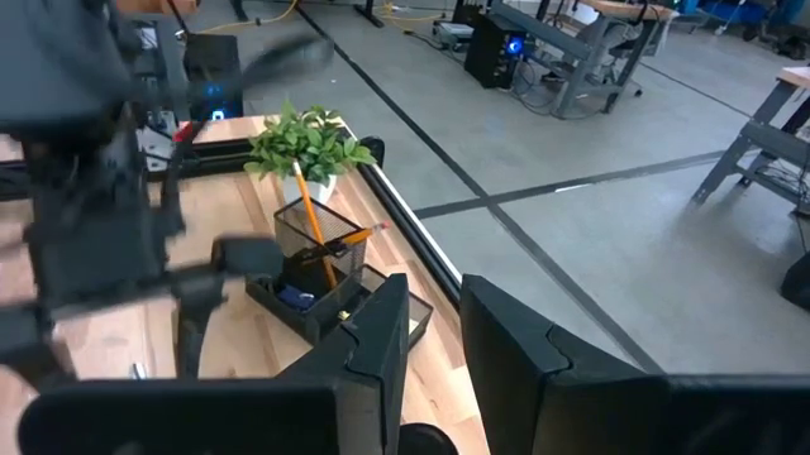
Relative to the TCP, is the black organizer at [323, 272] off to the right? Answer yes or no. No
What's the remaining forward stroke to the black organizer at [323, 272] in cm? Around 35.2 cm to go.
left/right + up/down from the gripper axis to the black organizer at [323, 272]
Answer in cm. Go 10.8 cm left and 17.5 cm down.
